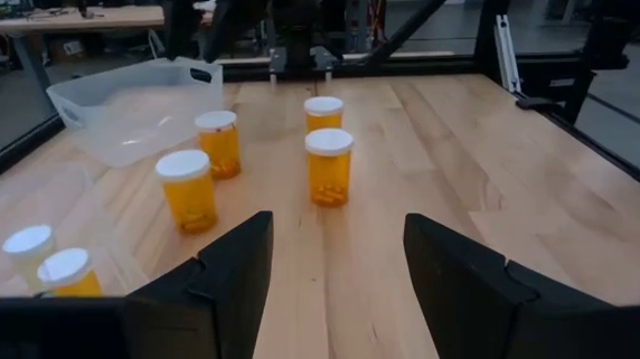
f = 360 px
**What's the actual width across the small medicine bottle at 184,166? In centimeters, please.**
4.0

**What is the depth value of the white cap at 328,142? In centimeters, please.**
33.2

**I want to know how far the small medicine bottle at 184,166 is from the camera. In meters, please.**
0.304

